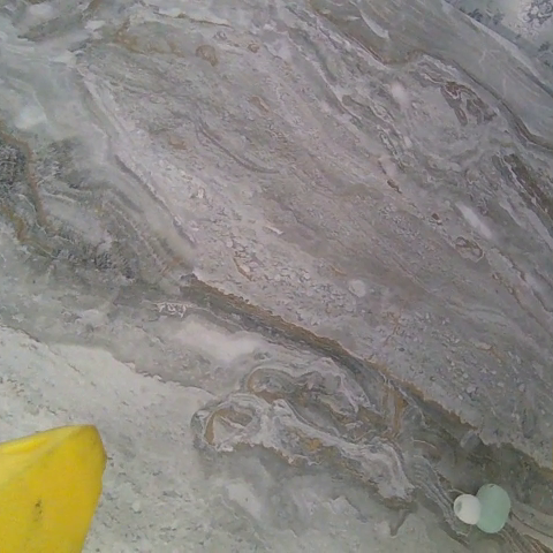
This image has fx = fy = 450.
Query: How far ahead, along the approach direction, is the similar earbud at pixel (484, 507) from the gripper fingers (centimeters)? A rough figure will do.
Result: 8 cm
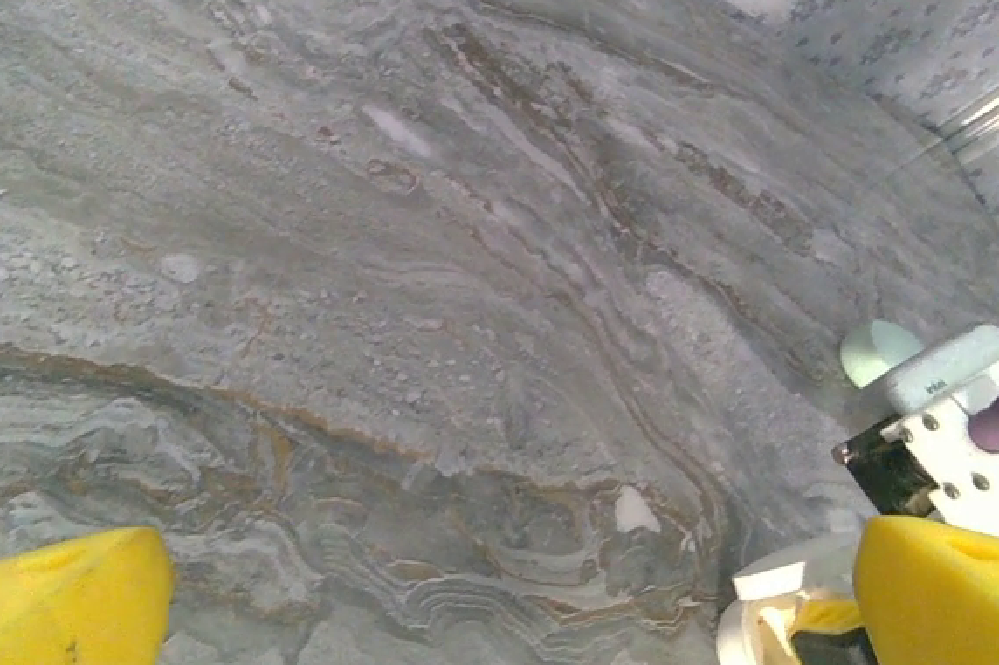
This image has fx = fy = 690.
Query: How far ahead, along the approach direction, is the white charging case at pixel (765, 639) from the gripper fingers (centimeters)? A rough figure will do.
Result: 10 cm
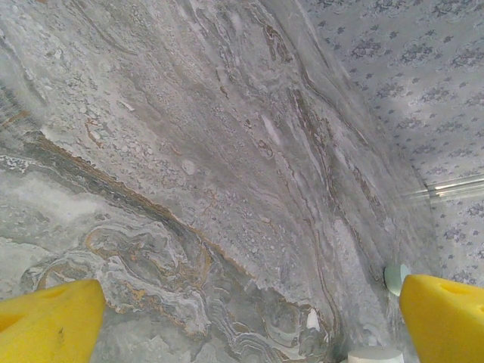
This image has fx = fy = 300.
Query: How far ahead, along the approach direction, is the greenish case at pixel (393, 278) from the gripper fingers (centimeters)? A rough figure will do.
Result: 24 cm
